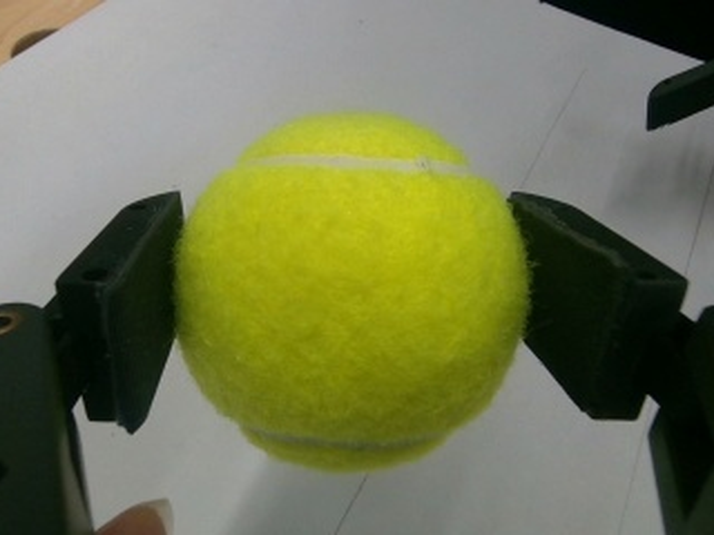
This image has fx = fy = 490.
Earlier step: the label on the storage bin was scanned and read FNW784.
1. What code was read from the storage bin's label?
The storage bin's label read FNW784.
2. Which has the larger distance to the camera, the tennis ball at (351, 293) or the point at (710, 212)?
The point at (710, 212)
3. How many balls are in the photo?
Just one.
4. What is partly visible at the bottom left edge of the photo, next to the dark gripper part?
It looks like the tip of a person's finger or thumb, with the nail showing.
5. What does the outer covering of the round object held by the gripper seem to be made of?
It seems to be made of fuzzy felt.
